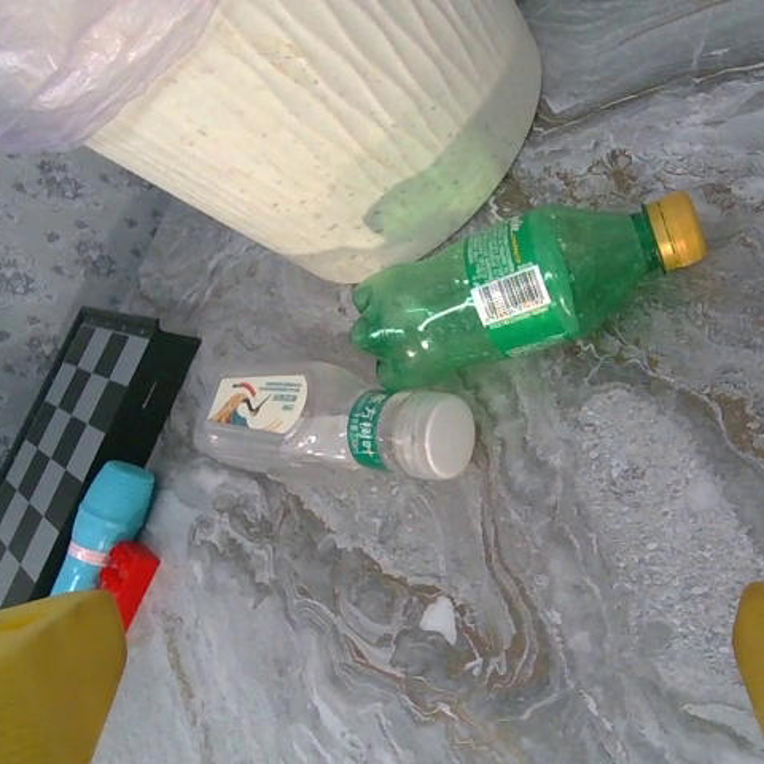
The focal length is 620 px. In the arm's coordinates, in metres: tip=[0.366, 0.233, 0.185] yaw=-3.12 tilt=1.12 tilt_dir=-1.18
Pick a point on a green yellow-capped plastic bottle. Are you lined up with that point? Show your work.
Green yellow-capped plastic bottle: pixel (518, 295)
Where the gripper would land if it went straight down: (730, 692)
Gap right in the image ≈ -0.031 m
Gap up in the image ≈ 0.148 m
Image right, in the arm's axes = (cos(yaw), sin(yaw)) = (cos(-3.12), sin(-3.12)) = (-1.000, -0.022)
Image up, in the arm's axes = (-sin(yaw), cos(yaw)) = (0.022, -1.000)
Move = gap right × image right + gap up × image up = -0.031 × (-1.000, -0.022) + 0.148 × (0.022, -1.000) = (0.034, -0.147) m
Goal = tip + move = (0.366, 0.233) + (0.034, -0.147) = (0.400, 0.086) m
Distance to move = √(0.034² + (-0.147)²) = 0.151 m
Lined up (within 0.02 m)? 0.151 ≥ 0.02, so no
